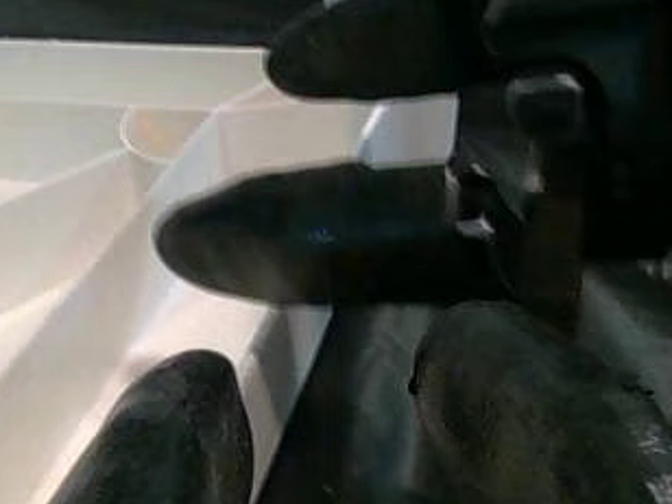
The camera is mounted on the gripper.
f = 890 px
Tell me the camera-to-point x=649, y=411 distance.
About 7.3 cm.
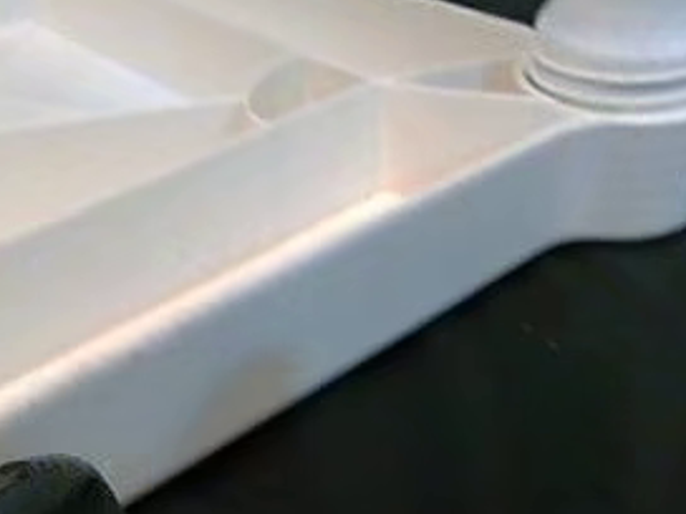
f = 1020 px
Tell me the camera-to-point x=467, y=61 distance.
About 28.7 cm.
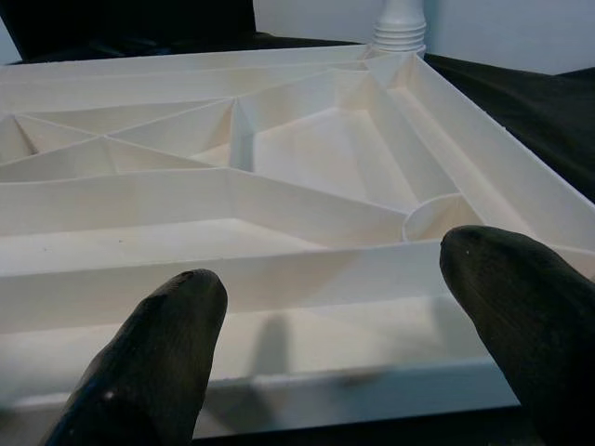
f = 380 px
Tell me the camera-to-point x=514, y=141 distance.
About 19.5 cm.
